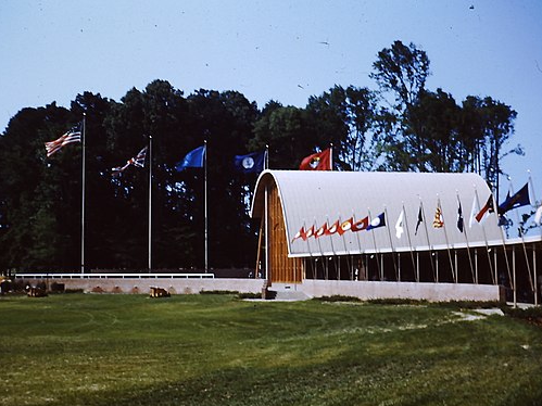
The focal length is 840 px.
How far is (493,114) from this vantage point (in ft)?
241

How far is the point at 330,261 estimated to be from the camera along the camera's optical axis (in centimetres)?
5566

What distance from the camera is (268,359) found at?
1831 centimetres

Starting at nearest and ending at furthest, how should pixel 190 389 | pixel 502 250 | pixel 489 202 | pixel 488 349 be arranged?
pixel 190 389
pixel 488 349
pixel 489 202
pixel 502 250

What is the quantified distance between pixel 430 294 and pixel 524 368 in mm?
21902

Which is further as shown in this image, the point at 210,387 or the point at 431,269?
the point at 431,269

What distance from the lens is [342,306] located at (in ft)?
118

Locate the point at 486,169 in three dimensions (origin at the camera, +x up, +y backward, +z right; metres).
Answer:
(2.99, -75.70, 19.41)

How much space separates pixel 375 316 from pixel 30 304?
2507cm

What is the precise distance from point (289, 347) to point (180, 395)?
7.36 metres

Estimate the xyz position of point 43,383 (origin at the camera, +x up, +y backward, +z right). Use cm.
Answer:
(-330, -1526, -414)

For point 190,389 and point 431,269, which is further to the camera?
point 431,269

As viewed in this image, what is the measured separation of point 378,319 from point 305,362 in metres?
10.9

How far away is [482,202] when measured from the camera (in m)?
56.8

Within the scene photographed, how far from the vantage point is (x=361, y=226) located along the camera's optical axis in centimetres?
4150

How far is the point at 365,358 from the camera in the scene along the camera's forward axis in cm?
1737

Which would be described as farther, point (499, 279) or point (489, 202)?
point (499, 279)

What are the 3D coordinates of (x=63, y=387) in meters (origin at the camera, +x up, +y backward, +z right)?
(-3.25, -14.80, -3.66)

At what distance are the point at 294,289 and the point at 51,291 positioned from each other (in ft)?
78.4

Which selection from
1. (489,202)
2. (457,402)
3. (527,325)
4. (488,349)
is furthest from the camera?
(489,202)

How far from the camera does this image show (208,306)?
4183cm

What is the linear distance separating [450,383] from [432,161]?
6402cm

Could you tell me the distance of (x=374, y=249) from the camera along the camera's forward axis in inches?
1890
